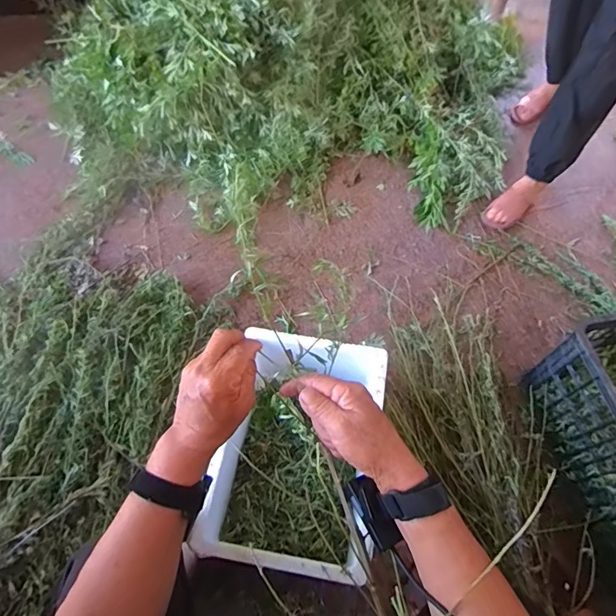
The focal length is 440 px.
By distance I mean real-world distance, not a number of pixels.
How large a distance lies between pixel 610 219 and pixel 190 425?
1.38 metres

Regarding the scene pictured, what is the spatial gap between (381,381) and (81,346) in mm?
663

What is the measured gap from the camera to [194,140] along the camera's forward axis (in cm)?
134.5

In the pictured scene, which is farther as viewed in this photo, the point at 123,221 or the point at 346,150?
the point at 346,150

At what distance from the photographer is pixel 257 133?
4.633 feet

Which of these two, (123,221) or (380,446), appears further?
(123,221)

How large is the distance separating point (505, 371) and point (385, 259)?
42.7 centimetres

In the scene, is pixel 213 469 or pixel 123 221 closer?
pixel 213 469

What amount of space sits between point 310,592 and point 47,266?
101.0 cm

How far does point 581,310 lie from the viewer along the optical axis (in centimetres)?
115.4

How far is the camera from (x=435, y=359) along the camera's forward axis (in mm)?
1024

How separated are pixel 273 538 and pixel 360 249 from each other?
0.77 metres

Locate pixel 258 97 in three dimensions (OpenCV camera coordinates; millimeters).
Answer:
(-153, -653, 1362)

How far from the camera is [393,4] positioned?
1511 millimetres

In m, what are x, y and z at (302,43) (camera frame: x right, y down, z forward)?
(-0.016, -0.812, 1.348)

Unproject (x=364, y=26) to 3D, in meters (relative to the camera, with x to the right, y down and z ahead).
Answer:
(0.193, -0.952, 1.488)

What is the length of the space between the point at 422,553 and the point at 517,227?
1.14 m

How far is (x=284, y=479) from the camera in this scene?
2.708 ft

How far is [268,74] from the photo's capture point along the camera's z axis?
1.43 m

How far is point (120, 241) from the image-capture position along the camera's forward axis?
122.6cm

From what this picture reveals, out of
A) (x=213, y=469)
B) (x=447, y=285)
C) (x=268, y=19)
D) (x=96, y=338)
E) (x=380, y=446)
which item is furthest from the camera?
(x=268, y=19)

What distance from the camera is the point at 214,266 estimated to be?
1208 mm

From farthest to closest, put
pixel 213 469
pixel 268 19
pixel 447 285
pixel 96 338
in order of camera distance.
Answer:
pixel 268 19 > pixel 447 285 > pixel 96 338 > pixel 213 469
